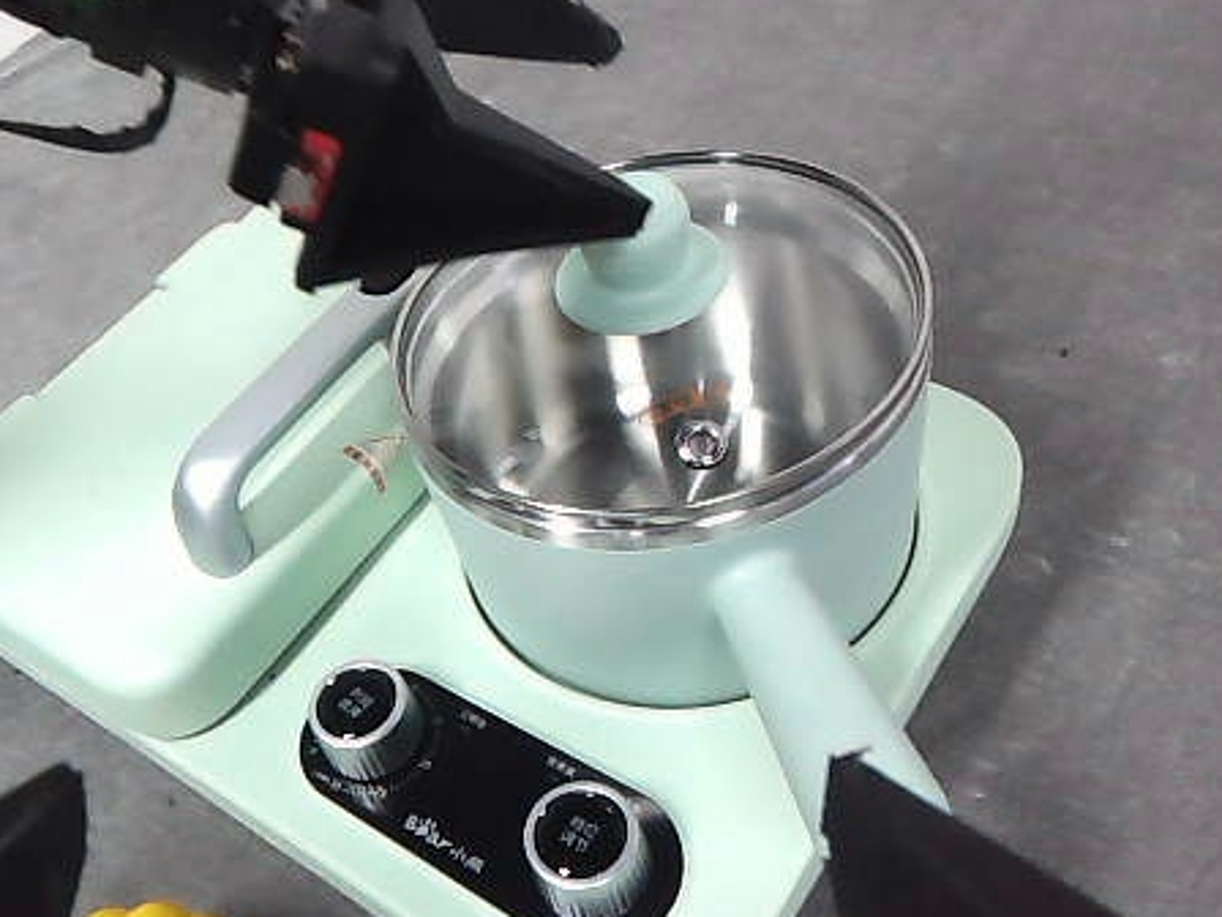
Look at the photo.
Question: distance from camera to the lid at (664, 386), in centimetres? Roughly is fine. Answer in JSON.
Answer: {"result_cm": 36}

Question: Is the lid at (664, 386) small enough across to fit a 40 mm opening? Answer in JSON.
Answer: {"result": false}

